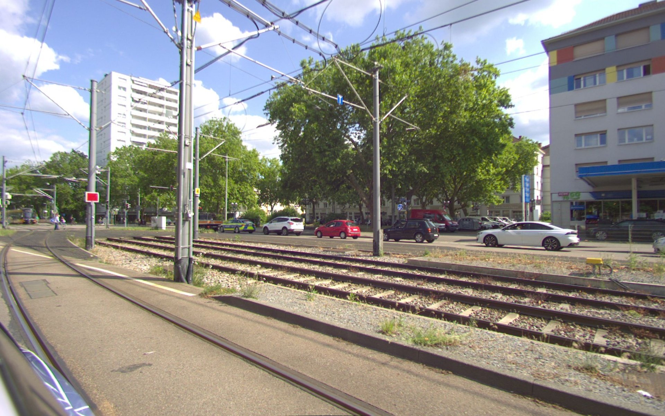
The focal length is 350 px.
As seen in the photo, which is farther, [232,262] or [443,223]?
[443,223]

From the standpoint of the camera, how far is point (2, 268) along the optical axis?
9947 mm

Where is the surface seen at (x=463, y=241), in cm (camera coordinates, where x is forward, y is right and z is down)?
(2494, 982, 242)

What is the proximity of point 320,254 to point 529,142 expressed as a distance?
56547mm

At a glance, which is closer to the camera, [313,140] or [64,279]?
[64,279]

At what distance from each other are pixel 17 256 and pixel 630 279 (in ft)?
63.4

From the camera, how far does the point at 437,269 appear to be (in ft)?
36.7

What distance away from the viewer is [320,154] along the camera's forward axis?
31.9 metres

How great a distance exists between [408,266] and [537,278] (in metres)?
3.55

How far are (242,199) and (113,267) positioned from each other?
215 ft

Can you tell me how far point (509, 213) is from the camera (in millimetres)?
75240

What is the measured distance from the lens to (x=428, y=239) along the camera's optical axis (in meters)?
21.5

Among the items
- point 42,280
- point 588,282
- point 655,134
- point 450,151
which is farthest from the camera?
point 450,151

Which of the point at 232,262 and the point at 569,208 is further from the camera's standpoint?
the point at 569,208

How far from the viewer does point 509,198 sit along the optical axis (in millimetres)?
75499

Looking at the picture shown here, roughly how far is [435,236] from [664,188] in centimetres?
2299

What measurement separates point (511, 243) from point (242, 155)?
6760 centimetres

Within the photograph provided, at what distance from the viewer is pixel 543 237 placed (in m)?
16.9

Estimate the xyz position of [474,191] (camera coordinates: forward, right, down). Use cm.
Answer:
(5301, 2261, -230)

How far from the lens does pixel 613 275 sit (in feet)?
28.6

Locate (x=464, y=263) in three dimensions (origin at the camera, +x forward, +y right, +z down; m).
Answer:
(11.13, 4.40, 1.77)

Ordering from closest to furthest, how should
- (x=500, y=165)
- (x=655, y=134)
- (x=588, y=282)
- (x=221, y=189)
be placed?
(x=588, y=282)
(x=655, y=134)
(x=500, y=165)
(x=221, y=189)

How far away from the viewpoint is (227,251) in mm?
15695
